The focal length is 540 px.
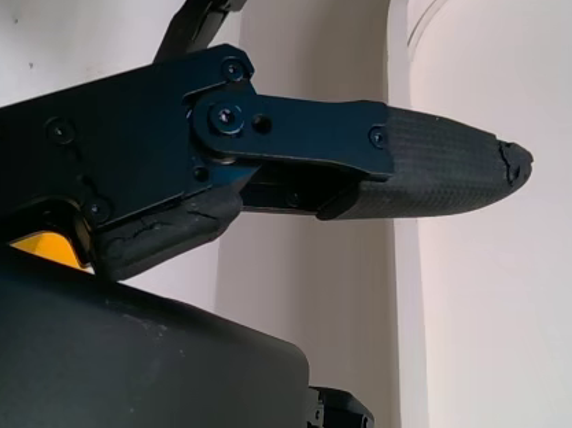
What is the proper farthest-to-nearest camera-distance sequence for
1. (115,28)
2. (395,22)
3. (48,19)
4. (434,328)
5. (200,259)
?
(395,22), (434,328), (200,259), (115,28), (48,19)

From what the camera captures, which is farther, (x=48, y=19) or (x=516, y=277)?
(x=516, y=277)

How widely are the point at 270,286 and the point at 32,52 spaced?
0.566m

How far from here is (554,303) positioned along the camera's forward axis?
2.938 ft

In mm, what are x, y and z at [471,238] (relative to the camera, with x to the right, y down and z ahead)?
(311, 41, 922)

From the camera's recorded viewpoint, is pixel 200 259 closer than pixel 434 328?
Yes

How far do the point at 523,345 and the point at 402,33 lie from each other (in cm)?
65.9

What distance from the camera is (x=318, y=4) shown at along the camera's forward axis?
4.099 feet

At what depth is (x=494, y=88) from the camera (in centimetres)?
111.5

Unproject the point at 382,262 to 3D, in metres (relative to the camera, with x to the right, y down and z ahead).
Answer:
(0.151, 0.077, 0.862)

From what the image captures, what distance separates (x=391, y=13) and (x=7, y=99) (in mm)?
1016

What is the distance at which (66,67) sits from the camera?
1.101 feet

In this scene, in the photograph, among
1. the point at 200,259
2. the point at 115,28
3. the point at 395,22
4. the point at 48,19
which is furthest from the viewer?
the point at 395,22

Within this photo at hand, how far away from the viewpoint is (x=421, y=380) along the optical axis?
762 millimetres

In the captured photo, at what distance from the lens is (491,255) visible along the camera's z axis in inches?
36.05

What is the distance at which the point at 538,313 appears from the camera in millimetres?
888

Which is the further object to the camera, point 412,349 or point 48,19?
point 412,349

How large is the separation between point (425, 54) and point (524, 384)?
0.739 m

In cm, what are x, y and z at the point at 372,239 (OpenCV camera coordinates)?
(13.7, 4.1, 87.2)

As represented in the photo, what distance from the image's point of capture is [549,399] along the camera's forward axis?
845mm

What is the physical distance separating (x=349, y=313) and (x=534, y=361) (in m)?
0.306

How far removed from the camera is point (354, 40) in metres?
1.244

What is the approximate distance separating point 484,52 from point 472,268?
530mm
